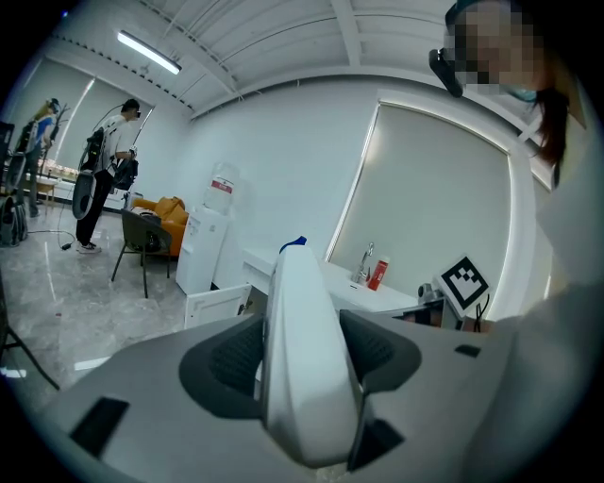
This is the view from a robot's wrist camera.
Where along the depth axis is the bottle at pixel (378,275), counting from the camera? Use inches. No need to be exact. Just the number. 30
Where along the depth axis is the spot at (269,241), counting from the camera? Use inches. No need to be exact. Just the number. 46
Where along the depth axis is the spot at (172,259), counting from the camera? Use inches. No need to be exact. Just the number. 58
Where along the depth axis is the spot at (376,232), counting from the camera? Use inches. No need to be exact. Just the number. 40
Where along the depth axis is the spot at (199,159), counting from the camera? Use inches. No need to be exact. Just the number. 69
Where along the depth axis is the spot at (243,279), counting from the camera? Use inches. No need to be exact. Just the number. 24
